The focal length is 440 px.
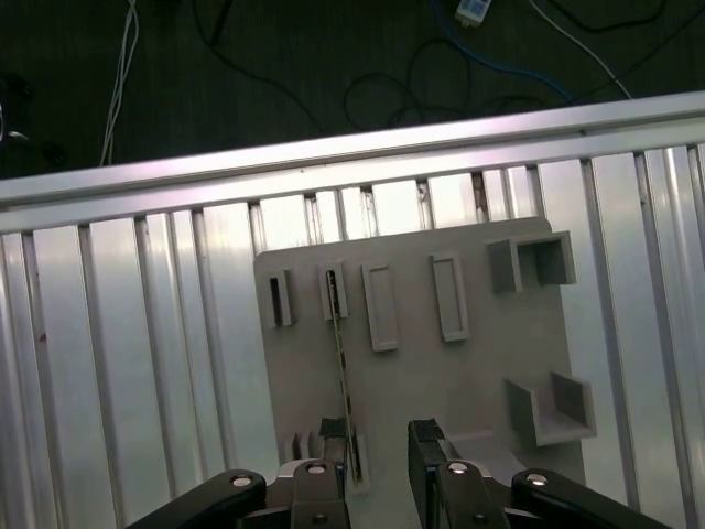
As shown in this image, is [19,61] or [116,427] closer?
[116,427]

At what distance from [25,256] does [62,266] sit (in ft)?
0.091

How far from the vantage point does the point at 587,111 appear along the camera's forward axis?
0.311m

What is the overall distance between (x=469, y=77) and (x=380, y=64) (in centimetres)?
24.2

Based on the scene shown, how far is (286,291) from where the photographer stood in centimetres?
27.5

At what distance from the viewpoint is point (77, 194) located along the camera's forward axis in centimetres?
30.5

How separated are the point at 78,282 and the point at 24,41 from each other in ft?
4.118

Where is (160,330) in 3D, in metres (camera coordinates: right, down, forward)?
(-0.134, 0.042, 0.303)

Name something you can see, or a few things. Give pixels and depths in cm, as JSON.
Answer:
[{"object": "pale grey slotted fixture plate", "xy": [440, 385], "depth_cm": 29.6}]

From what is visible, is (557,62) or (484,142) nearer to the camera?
(484,142)

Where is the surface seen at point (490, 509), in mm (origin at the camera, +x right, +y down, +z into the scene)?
(29, 50, 90)

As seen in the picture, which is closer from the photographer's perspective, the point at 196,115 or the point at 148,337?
the point at 148,337

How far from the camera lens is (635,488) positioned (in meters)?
0.307

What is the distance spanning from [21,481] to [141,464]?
82mm

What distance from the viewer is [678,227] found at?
1.025ft

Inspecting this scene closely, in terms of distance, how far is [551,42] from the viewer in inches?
46.25

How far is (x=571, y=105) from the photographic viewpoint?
3.851ft

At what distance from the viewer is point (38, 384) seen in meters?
0.300
